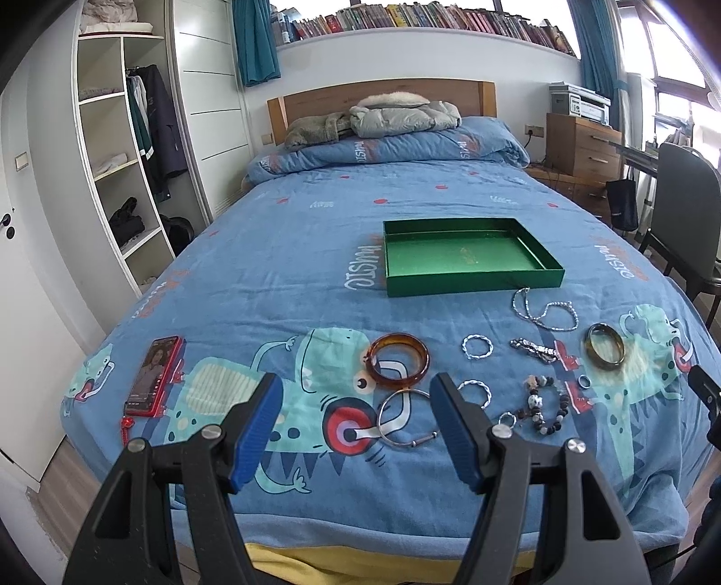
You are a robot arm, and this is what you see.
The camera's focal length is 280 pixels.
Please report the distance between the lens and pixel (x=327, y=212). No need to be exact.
Roughly 75 centimetres.

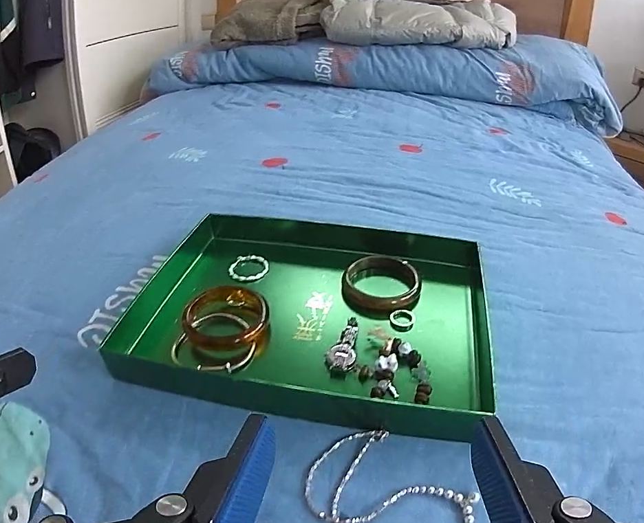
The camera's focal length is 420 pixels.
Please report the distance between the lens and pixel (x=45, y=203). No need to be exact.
Roughly 64 centimetres.

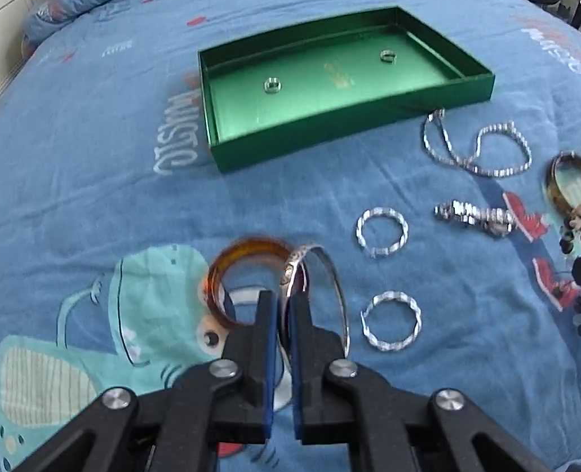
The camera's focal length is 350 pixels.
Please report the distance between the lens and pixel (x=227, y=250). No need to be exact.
Roughly 26 centimetres.

